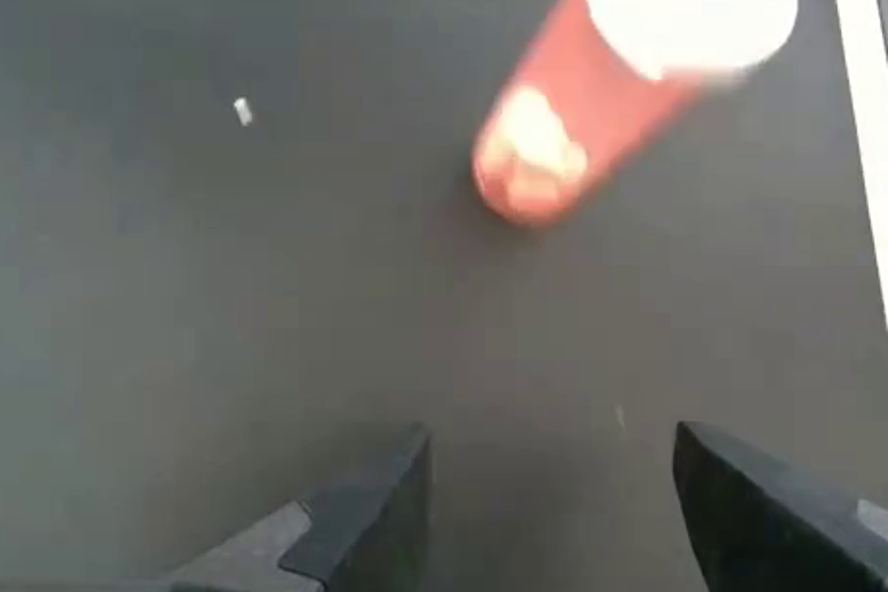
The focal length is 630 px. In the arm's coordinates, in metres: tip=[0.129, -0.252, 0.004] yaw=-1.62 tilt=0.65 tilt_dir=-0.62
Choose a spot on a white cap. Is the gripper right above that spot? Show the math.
White cap: at (675, 28)
Going straight down, the gripper lands at: (528, 451)
Gap right in the image ≈ -0.005 m (measured in the arm's xy plane; from this camera angle, the point appears right of the landing spot)
Gap up in the image ≈ 0.050 m
Image right, in the arm's axes = (cos(yaw), sin(yaw)) = (cos(-1.62), sin(-1.62)) = (-0.049, -0.999)
Image up, in the arm's axes = (-sin(yaw), cos(yaw)) = (0.999, -0.049)
Move = gap right × image right + gap up × image up = -0.005 × (-0.049, -0.999) + 0.050 × (0.999, -0.049) = (0.050, 0.003) m
New position = tip + move = (0.129, -0.252) + (0.050, 0.003) = (0.179, -0.249) m
Length of the move = √(0.050² + 0.003²) = 0.050 m
Lined up (within 0.02 m)? 0.050 ≥ 0.02, so no
